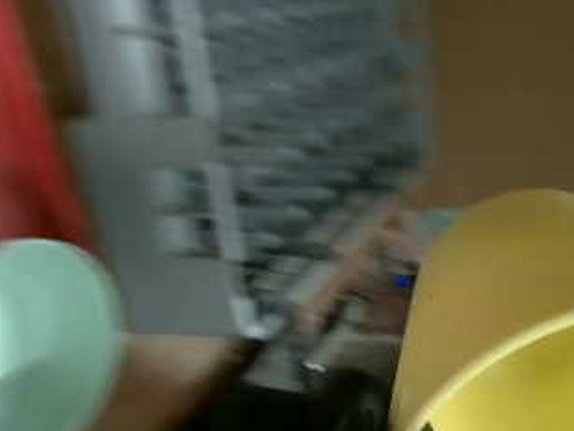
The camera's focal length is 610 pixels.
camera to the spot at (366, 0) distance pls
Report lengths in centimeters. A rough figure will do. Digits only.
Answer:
70
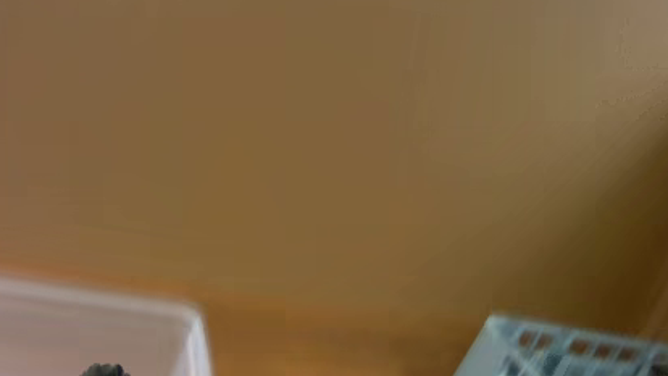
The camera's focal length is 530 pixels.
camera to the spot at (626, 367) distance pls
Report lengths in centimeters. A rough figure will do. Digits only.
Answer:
73
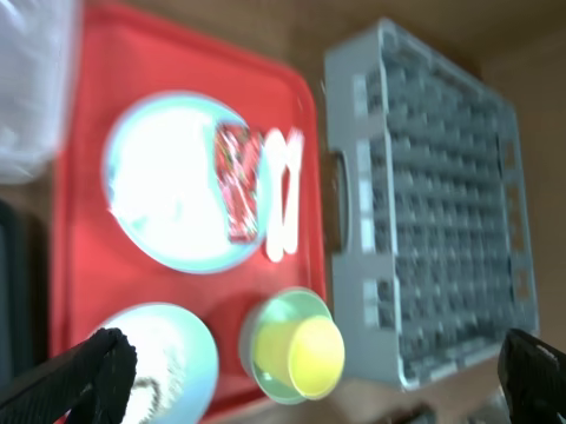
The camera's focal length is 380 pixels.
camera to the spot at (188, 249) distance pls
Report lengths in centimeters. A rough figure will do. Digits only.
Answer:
40
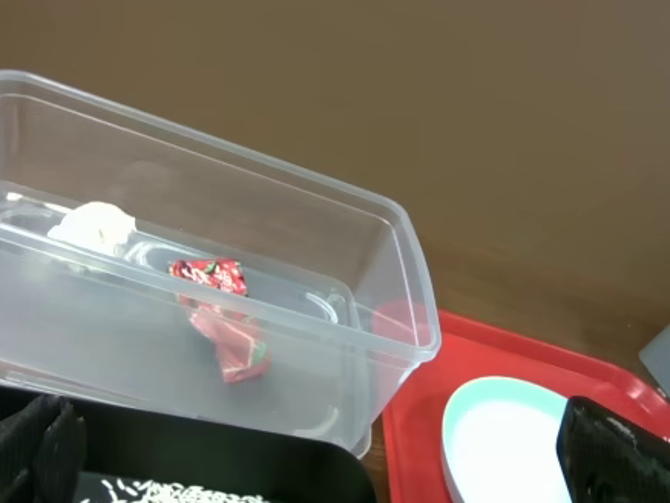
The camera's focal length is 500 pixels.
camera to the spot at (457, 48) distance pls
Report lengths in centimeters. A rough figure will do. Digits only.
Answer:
54
